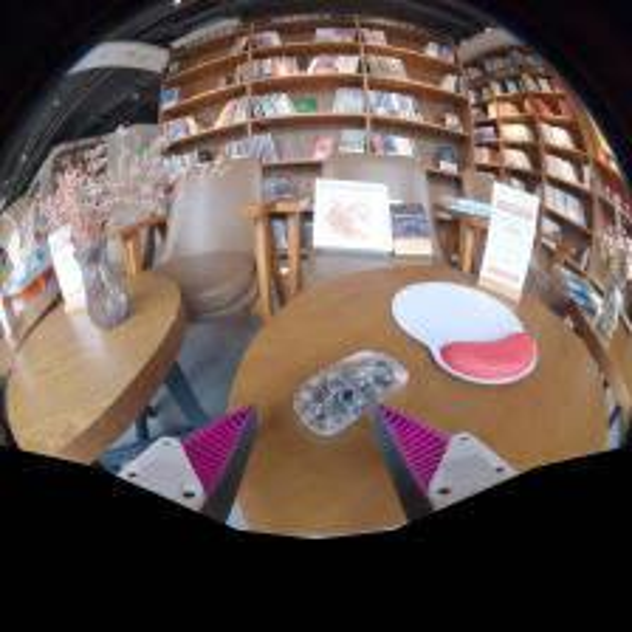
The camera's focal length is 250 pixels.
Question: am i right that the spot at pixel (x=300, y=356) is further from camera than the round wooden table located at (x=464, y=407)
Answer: Yes

